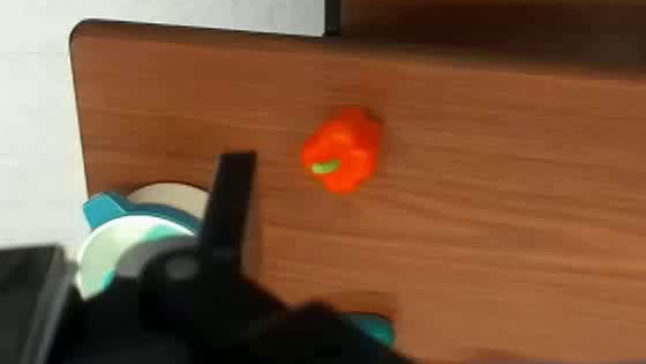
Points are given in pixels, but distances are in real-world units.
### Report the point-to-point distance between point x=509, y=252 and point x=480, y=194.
50 mm.

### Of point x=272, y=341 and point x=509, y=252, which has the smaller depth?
Point x=272, y=341.

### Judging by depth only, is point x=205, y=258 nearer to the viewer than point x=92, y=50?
Yes.

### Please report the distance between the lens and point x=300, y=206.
639 mm.

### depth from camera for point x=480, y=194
593 mm.

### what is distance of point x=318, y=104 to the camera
592 mm.

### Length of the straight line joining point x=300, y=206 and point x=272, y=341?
545 mm.

